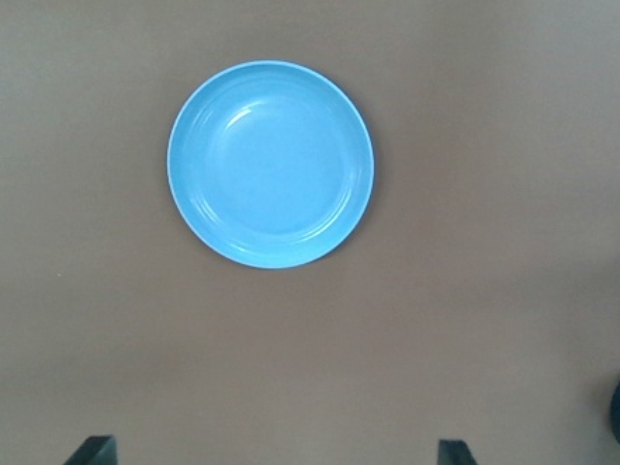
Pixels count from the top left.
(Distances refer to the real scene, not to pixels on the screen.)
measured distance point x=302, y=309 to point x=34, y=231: 11.7 inches
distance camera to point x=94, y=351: 24.1 inches
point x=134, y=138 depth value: 21.7 inches
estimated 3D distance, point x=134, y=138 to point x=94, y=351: 9.7 inches
